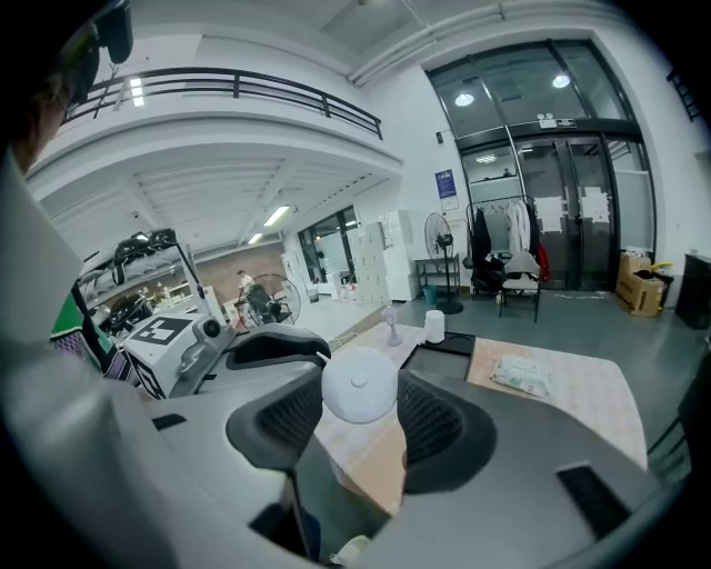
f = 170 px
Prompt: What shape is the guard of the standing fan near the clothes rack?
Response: Round

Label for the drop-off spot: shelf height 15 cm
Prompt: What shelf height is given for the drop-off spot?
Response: 15 cm

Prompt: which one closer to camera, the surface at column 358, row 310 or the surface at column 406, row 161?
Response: The surface at column 406, row 161.

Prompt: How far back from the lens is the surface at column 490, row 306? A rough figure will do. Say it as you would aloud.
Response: Two hundred sixteen centimetres.

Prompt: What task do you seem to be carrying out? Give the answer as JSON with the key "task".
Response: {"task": "picking up or moving a small object at a table"}

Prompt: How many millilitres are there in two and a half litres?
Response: There are 2,500 millilitres in two and a half litres.

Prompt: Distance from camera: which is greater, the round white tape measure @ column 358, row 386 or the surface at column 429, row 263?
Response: The surface at column 429, row 263.

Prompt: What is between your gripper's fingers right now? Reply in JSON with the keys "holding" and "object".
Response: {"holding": true, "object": "round white object with a small button in the middle"}

